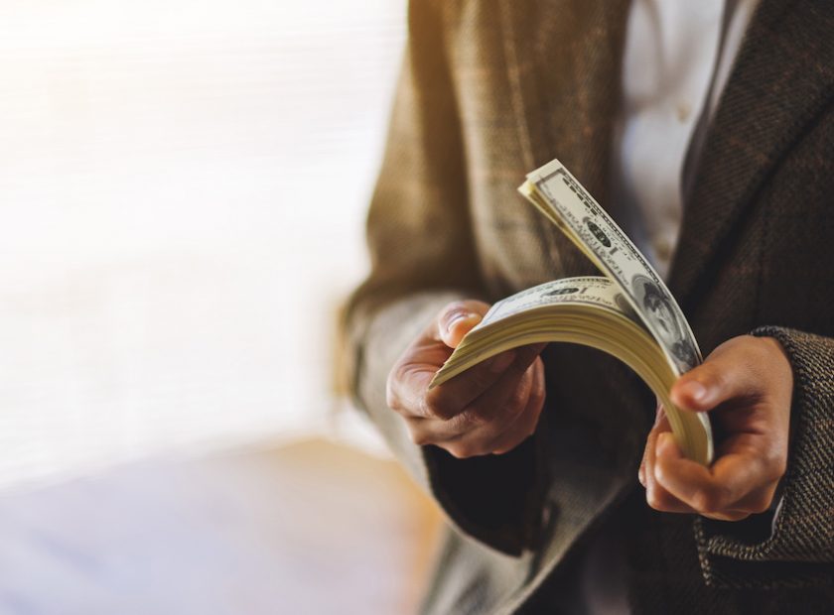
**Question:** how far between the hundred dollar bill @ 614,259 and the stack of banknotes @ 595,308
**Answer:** roughly 0.022 m

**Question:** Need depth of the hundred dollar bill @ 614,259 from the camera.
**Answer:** roughly 0.553 m

